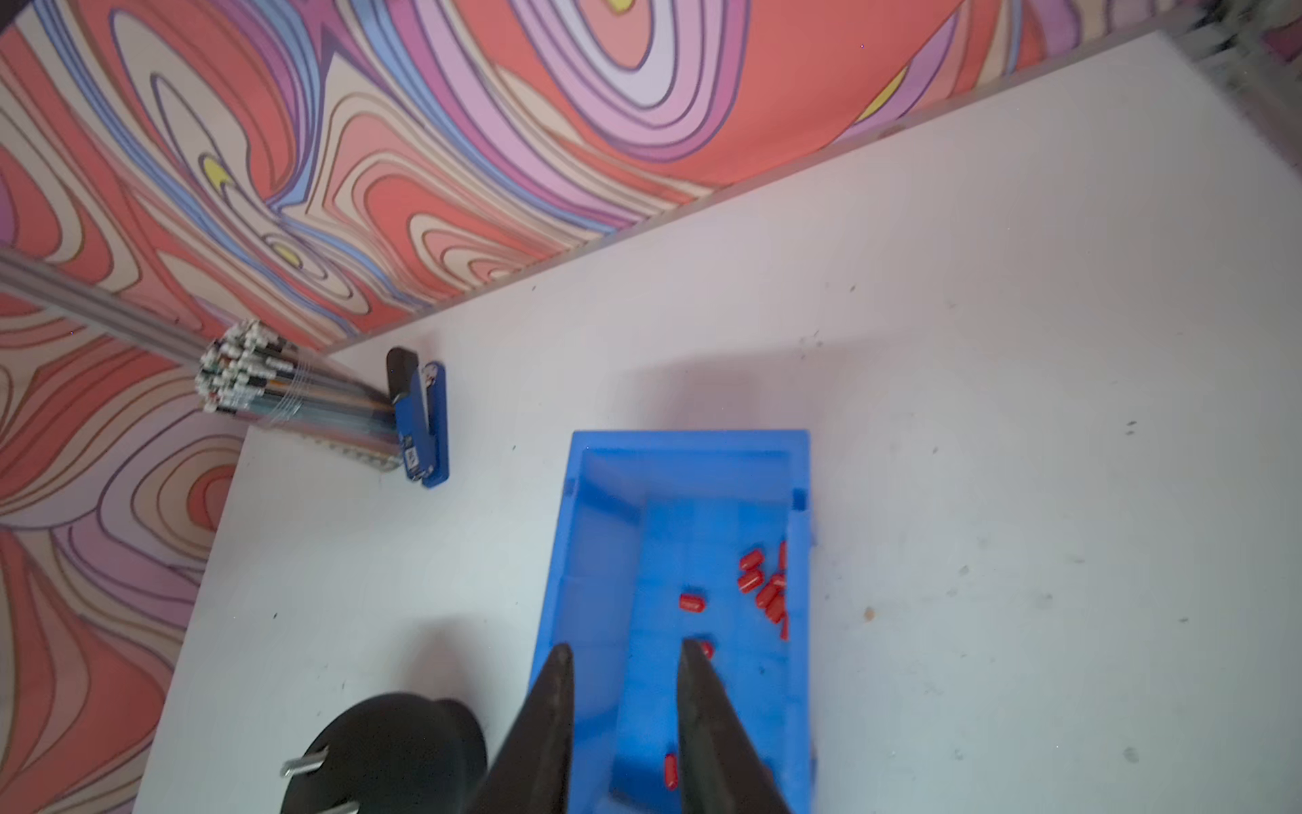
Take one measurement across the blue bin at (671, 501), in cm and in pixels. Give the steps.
Actual span ≈ 15.3 cm
Opposite edges: (540, 623), (807, 622)
Span in the image = √((807 − 540)² + (623 − 622)²) = 267 px
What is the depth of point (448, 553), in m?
0.469
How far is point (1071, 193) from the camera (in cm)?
35.4
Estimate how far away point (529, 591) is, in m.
0.416
